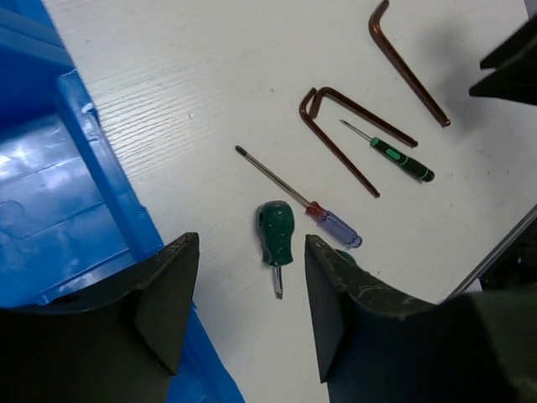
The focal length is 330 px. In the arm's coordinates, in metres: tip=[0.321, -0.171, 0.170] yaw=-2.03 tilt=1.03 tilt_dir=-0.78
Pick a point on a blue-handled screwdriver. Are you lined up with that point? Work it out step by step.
Blue-handled screwdriver: at (329, 222)
Spot straight below the gripper: (175, 234)
Gap right in the image ≈ 0.157 m
Gap up in the image ≈ 0.012 m
Image right, in the arm's axes = (cos(yaw), sin(yaw)) = (cos(-2.03), sin(-2.03)) = (-0.443, -0.896)
Image up, in the arm's axes = (-sin(yaw), cos(yaw)) = (0.896, -0.443)
Move = gap right × image right + gap up × image up = 0.157 × (-0.443, -0.896) + 0.012 × (0.896, -0.443) = (-0.059, -0.146) m
New position = tip + move = (0.321, -0.171) + (-0.059, -0.146) = (0.262, -0.317) m
Length of the move = √((-0.059)² + (-0.146)²) = 0.157 m
Lined up (within 0.02 m)? 0.157 ≥ 0.02, so no
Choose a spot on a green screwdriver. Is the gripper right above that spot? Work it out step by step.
Green screwdriver: at (274, 214)
Spot straight below the gripper: (175, 234)
Gap right in the image ≈ 0.083 m
Gap up in the image ≈ 0.018 m
Image right, in the arm's axes = (cos(yaw), sin(yaw)) = (cos(-2.03), sin(-2.03)) = (-0.443, -0.896)
Image up, in the arm's axes = (-sin(yaw), cos(yaw)) = (0.896, -0.443)
Move = gap right × image right + gap up × image up = 0.083 × (-0.443, -0.896) + 0.018 × (0.896, -0.443) = (-0.021, -0.082) m
New position = tip + move = (0.321, -0.171) + (-0.021, -0.082) = (0.300, -0.253) m
Length of the move = √((-0.021)² + (-0.082)²) = 0.085 m
Lined up (within 0.02 m)? 0.085 ≥ 0.02, so no
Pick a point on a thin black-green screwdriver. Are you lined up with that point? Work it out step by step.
Thin black-green screwdriver: at (414, 168)
Spot straight below the gripper: (175, 234)
Gap right in the image ≈ 0.284 m
Gap up in the image ≈ 0.078 m
Image right, in the arm's axes = (cos(yaw), sin(yaw)) = (cos(-2.03), sin(-2.03)) = (-0.443, -0.896)
Image up, in the arm's axes = (-sin(yaw), cos(yaw)) = (0.896, -0.443)
Move = gap right × image right + gap up × image up = 0.284 × (-0.443, -0.896) + 0.078 × (0.896, -0.443) = (-0.056, -0.289) m
New position = tip + move = (0.321, -0.171) + (-0.056, -0.289) = (0.265, -0.460) m
Length of the move = √((-0.056)² + (-0.289)²) = 0.294 m
Lined up (within 0.02 m)? 0.294 ≥ 0.02, so no
